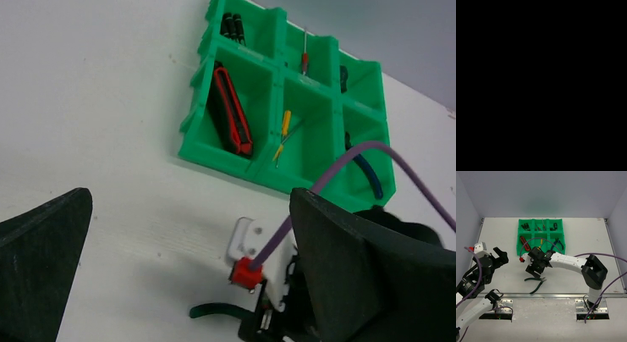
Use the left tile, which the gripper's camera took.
Prompt: Along the tool's pointing axis, how far past the tip is the tray @ (209, 150)?
Response: 21.4 centimetres.

Prompt: Lateral shift needed to align the end effector with the tray @ (209, 150)?
Response: 1.5 centimetres right.

